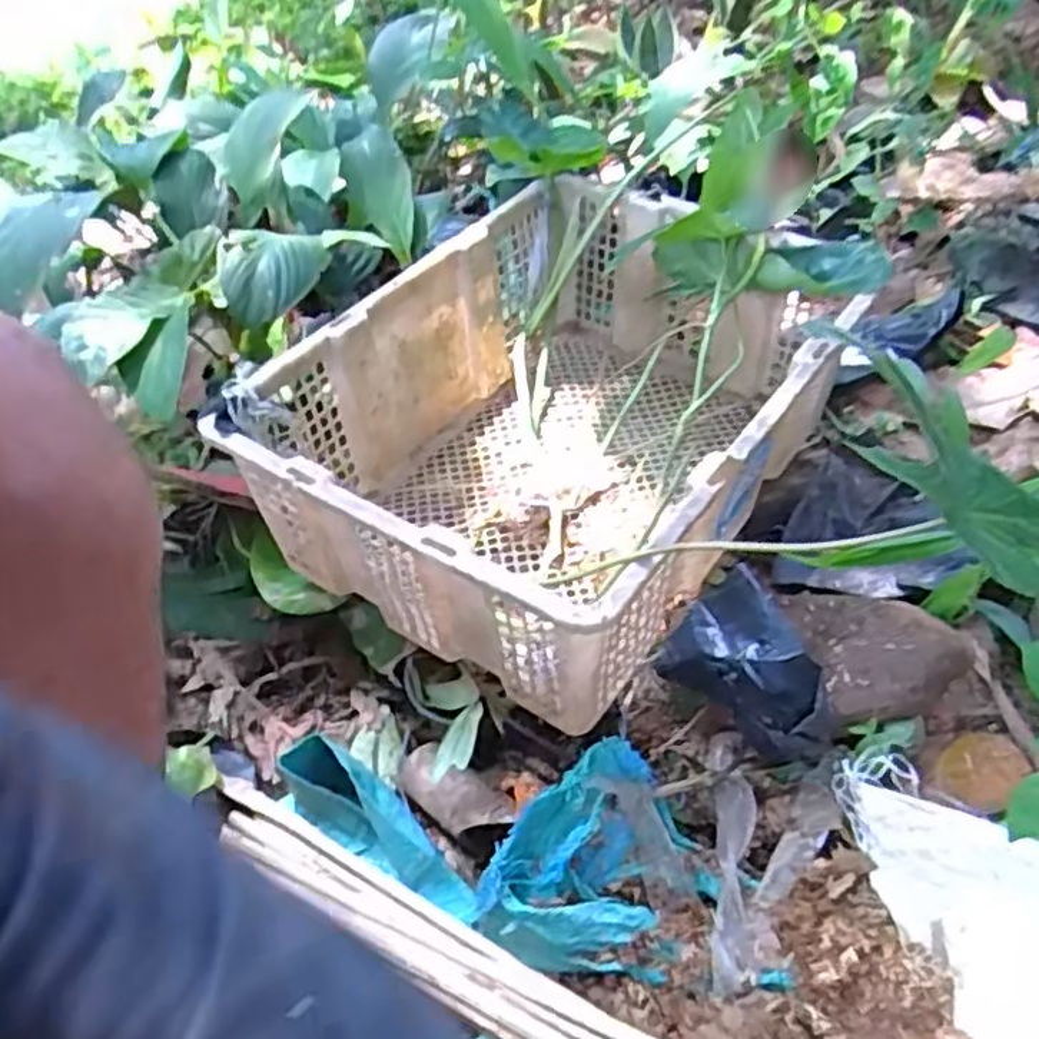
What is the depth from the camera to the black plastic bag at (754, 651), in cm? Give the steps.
Opposite edges: (679, 624), (830, 744)
Real size parallel to the image plane ≈ 13.1 cm
Size in pixels = √((830 − 679)² + (744 − 624)²) = 193 px
Focal length ≈ 880 px
Distance = focal length × real size / size in pixels = 880 × 13.1 / 193 = 59.7 cm
